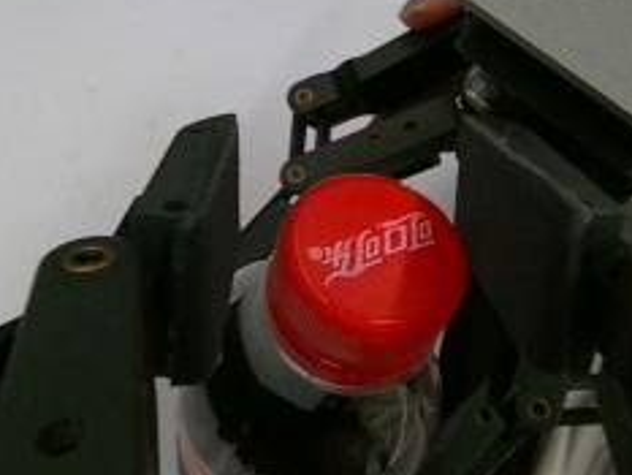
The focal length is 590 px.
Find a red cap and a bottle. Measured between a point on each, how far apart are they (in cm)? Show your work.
Red cap: at (367, 275), depth ≈ 8.6 cm
Bottle: at (316, 408), depth ≈ 11.2 cm
Difference across the image ≈ 3.1 cm
Depth difference = 11.2 − 8.6 = 2.6 cm
Total distance = √(difference across the image² + depth difference²) = √(3.1² + 2.6²) = 4.0 cm
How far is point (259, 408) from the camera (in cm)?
11.3
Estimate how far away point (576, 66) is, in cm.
10.0
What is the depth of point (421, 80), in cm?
16.4
